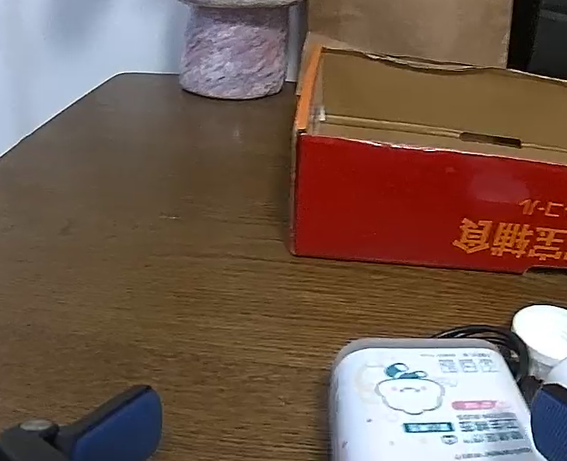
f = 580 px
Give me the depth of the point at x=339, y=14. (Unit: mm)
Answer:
562 millimeters
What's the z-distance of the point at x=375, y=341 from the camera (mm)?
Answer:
198 millimeters
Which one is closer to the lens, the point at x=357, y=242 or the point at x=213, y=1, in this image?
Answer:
The point at x=357, y=242
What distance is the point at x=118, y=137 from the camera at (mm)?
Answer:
471 millimeters
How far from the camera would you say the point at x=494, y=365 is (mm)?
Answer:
186 millimeters
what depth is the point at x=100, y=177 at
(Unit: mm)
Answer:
399 millimeters
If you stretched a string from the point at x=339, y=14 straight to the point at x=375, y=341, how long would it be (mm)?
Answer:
448 millimeters
